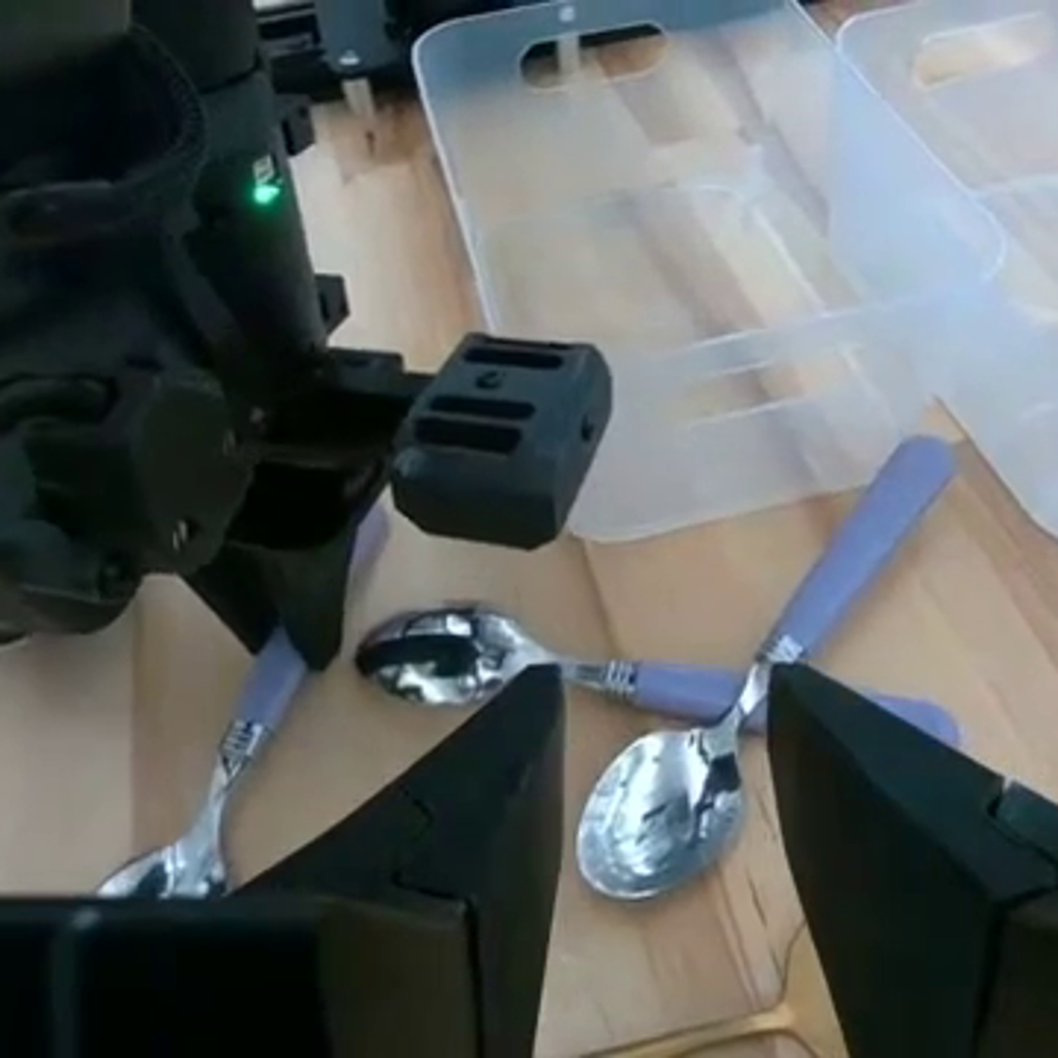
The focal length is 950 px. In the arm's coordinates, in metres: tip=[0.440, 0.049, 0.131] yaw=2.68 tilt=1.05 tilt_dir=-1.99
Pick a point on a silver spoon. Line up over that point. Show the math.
Silver spoon: at (665, 806)
Going straight down, the gripper lands at: (679, 1009)
Offset right in the picture: about -0.001 m
Offset up in the picture: about 0.045 m
Picture right, in the arm's axes = (cos(yaw), sin(yaw)) = (cos(2.68), sin(2.68)) = (-0.895, 0.445)
Picture up, in the arm's axes = (-sin(yaw), cos(yaw)) = (-0.445, -0.895)
Move = offset right * picture right + offset up * picture up = -0.001 * (-0.895, 0.445) + 0.045 * (-0.445, -0.895) = (-0.019, -0.041) m
New position = tip + move = (0.440, 0.049) + (-0.019, -0.041) = (0.421, 0.008) m
Length of the move = sqrt((-0.019)^2 + (-0.041)^2) = 0.045 m
Lined up already (within 0.02 m)? 0.045 >= 0.02, so no
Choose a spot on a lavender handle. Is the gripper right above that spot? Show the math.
Lavender handle: at (921, 468)
Going straight down, the gripper lands at: (679, 1009)
Offset right in the picture: about 0.083 m
Offset up in the picture: about 0.147 m
Picture right, in the arm's axes = (cos(yaw), sin(yaw)) = (cos(2.68), sin(2.68)) = (-0.895, 0.445)
Picture up, in the arm's axes = (-sin(yaw), cos(yaw)) = (-0.445, -0.895)
Move = offset right * picture right + offset up * picture up = 0.083 * (-0.895, 0.445) + 0.147 * (-0.445, -0.895) = (-0.140, -0.095) m
New position = tip + move = (0.440, 0.049) + (-0.140, -0.095) = (0.300, -0.046) m
Length of the move = sqrt((-0.140)^2 + (-0.095)^2) = 0.169 m
Lined up (within 0.02 m)? 0.169 >= 0.02, so no
